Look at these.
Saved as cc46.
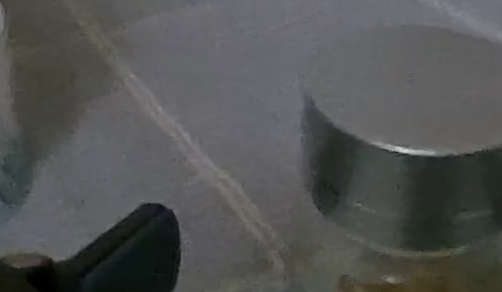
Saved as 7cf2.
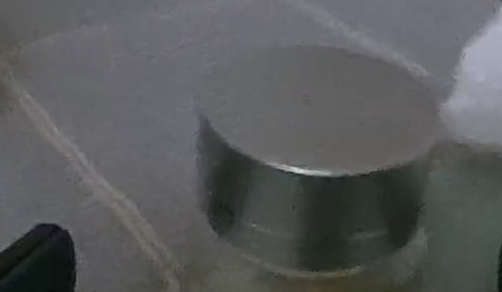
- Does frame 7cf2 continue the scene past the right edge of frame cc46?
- yes
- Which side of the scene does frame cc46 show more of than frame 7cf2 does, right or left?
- left
